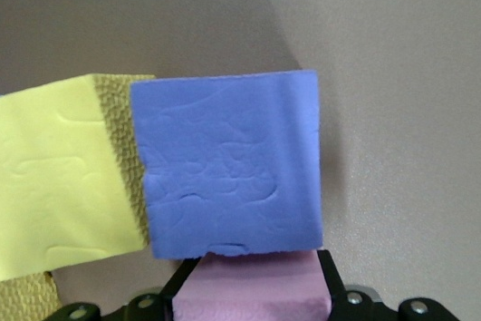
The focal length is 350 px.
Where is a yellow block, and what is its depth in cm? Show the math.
Location: (54, 189)
Opposite edges: (72, 78), (72, 264)
Size in pixels = 264 - 78 = 186 px
Physical size ≈ 6.2 cm
Depth = focal length × physical size / size in pixels = 350 × 6.2 / 186 = 11.7 cm
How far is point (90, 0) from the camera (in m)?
0.162
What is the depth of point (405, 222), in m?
0.179
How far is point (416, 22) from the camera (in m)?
0.164
